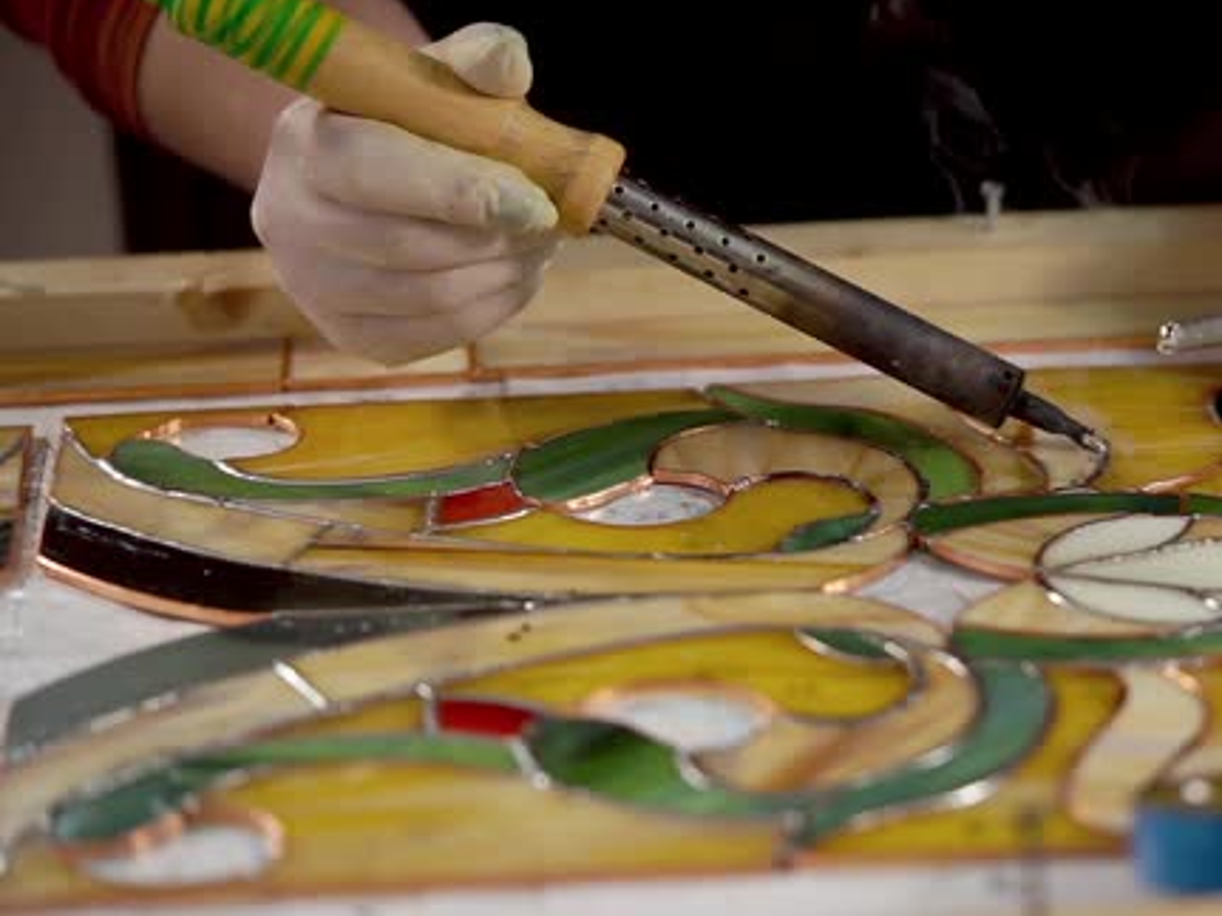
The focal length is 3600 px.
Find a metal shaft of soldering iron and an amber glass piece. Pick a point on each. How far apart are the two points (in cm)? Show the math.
Metal shaft of soldering iron: at (832, 307), depth: about 117.3 cm
Amber glass piece: at (608, 568), depth: about 109.6 cm
Difference across the image: about 10.7 cm
Depth difference = 117.3 - 109.6 = 7.7 cm
Distance = sqrt(difference across the image^2 + depth difference^2) = sqrt(10.7^2 + 7.7^2) = 13.2 cm
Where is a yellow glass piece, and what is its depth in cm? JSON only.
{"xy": [409, 432], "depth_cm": 120.6}
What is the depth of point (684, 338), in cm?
128.4
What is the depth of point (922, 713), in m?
0.99
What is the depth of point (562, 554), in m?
1.11
